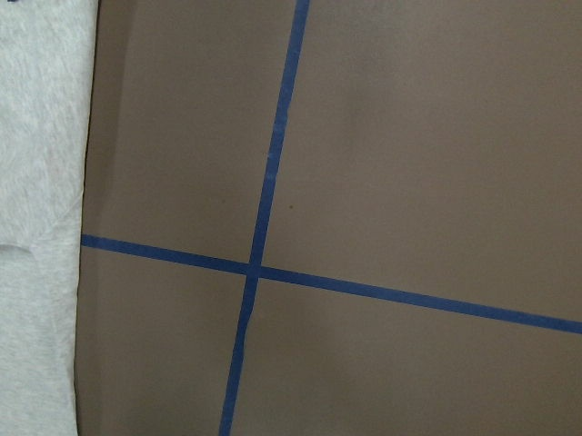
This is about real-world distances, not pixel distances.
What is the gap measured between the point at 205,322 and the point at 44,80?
8.67 inches

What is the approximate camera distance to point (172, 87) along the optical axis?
0.328m

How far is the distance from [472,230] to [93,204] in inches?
11.99

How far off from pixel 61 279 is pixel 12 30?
189 millimetres

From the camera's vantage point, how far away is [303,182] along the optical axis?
0.334 metres

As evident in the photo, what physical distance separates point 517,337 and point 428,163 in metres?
0.162

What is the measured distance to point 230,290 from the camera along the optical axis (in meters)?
0.344

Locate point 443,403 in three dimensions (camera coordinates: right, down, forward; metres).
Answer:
(0.127, 0.157, 0.353)

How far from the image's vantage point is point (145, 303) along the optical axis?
1.137ft

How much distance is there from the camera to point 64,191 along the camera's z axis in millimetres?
319

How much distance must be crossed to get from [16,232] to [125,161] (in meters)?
0.098

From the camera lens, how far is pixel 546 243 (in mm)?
336

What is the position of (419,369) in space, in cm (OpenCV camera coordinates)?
(10.6, 12.7, 34.9)

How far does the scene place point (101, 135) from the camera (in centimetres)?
33.3

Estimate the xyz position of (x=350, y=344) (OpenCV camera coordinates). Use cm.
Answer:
(4.8, 10.6, 34.8)

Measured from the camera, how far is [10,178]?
0.310 metres

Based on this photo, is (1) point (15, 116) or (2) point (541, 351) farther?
(2) point (541, 351)

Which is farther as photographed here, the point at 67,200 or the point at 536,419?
the point at 536,419

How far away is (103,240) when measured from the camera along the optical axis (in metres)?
0.341

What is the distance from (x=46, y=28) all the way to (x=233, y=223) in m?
0.196

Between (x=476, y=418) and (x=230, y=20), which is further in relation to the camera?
(x=476, y=418)
